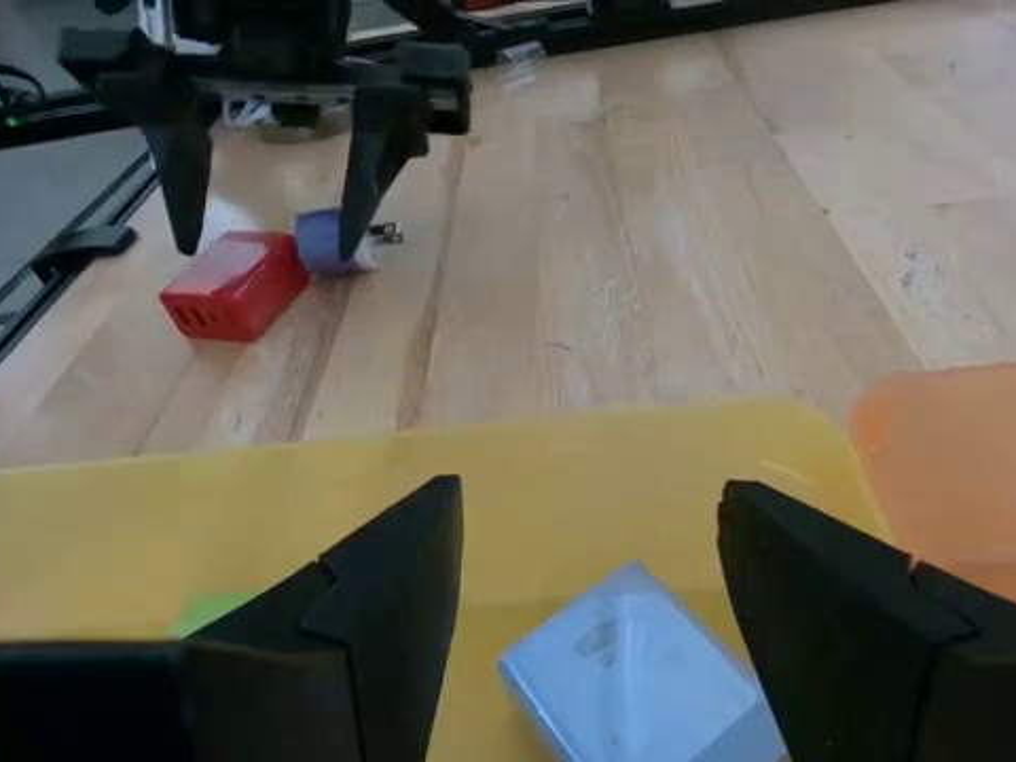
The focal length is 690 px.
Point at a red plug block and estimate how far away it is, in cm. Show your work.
Pixel: (244, 278)
Edge pixels: (188, 336), (289, 235)
Size in the image = √((289 - 188)² + (336 - 235)²) = 143 px
Real size ≈ 6.8 cm
Depth = focal length × real size / size in the image = 690 × 6.8 / 143 = 32.8 cm
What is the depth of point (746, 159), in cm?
37.8
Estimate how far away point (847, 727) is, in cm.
7.1
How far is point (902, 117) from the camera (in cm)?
38.6
